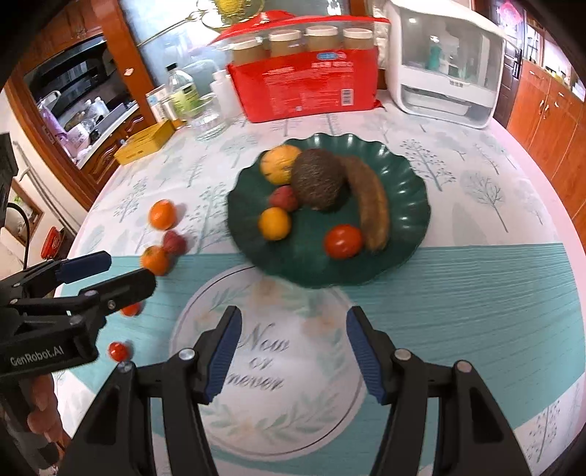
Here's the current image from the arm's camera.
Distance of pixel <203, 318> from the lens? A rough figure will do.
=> Approximately 217 mm.
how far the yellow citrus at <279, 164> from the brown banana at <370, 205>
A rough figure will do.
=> Approximately 118 mm.
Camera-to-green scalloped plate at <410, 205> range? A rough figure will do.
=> Approximately 224 mm.
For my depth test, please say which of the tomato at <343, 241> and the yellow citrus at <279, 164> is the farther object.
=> The yellow citrus.
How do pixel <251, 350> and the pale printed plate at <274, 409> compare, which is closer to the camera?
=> The pale printed plate at <274, 409>.
